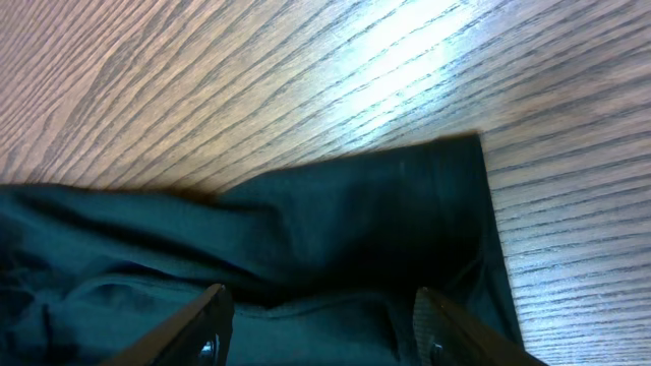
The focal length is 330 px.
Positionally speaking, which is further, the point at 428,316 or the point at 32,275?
the point at 32,275

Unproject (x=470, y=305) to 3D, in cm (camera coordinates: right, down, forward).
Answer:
(7.3, 6.1, 16.1)

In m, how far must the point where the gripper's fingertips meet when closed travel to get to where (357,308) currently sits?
0.10

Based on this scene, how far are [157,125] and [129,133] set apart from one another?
27 millimetres

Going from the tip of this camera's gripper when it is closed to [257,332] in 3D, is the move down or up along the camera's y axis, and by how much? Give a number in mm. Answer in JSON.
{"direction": "down", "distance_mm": 66}

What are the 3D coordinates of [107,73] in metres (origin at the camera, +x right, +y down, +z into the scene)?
(-0.136, -0.068, 0.207)

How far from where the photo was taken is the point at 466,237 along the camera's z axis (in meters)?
0.15

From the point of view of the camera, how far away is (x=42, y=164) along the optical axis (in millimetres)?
266

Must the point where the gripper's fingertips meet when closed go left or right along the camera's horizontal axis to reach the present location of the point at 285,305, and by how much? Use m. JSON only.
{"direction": "left", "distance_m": 0.022}

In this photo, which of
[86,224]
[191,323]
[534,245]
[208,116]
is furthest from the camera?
[86,224]

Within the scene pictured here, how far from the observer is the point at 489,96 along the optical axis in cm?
13.3

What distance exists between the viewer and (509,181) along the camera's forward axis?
140 mm

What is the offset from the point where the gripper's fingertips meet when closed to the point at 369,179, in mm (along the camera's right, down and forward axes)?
(23, -36, 66)

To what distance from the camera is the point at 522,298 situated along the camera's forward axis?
0.15 meters

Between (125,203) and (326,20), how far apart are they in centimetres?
18.4

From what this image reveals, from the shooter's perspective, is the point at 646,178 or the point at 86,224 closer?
the point at 646,178

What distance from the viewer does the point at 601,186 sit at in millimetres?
128

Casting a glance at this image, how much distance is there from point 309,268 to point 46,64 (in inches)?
9.00

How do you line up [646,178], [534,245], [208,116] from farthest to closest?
[208,116] > [534,245] > [646,178]

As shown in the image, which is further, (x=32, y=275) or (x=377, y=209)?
(x=32, y=275)

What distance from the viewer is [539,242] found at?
0.14 metres

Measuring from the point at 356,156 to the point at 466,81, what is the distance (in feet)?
0.19

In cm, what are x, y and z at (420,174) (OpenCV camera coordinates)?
(4.5, -0.3, 15.0)

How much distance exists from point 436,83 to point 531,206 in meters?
0.07

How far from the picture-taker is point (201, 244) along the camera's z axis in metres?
0.21

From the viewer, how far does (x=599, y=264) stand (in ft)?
0.45

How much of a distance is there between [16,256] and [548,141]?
418 mm
